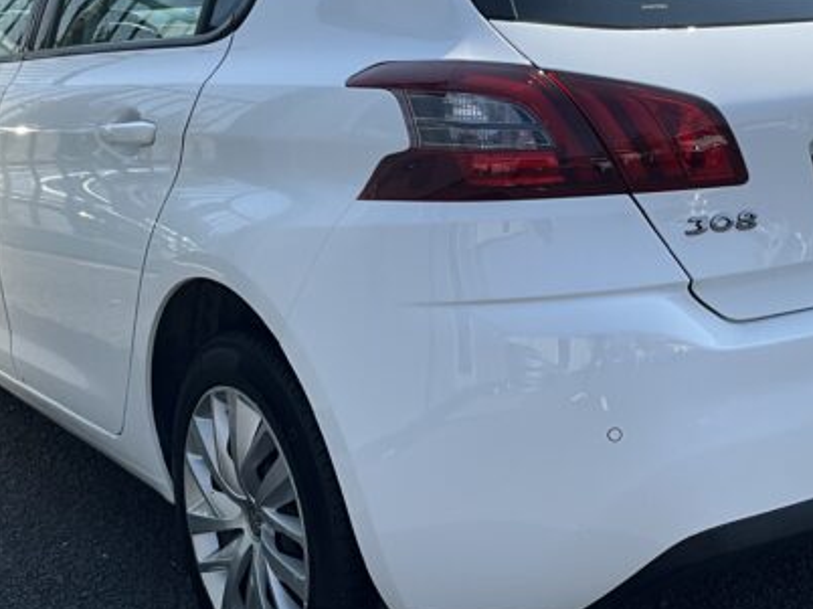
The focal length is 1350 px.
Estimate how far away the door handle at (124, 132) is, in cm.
218.6
